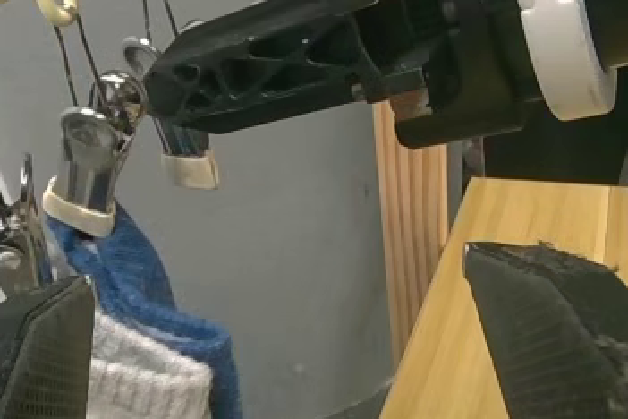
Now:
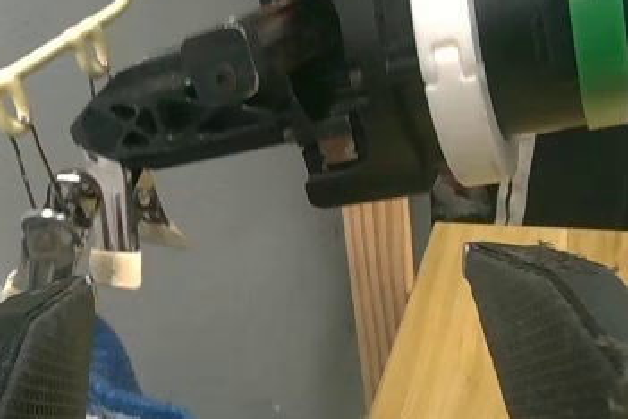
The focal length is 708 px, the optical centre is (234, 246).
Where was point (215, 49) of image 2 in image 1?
moved
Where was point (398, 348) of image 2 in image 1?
[431, 299]
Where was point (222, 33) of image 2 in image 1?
moved
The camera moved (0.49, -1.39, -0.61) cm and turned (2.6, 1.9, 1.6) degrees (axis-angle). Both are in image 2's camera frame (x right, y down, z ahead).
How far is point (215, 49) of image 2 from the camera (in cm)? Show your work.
In image 1: it moved, so can't triangulate
Depth by eye ≈ 14.6 cm
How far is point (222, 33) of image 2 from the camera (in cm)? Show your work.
In image 1: it moved, so can't triangulate
Depth by eye ≈ 14.3 cm
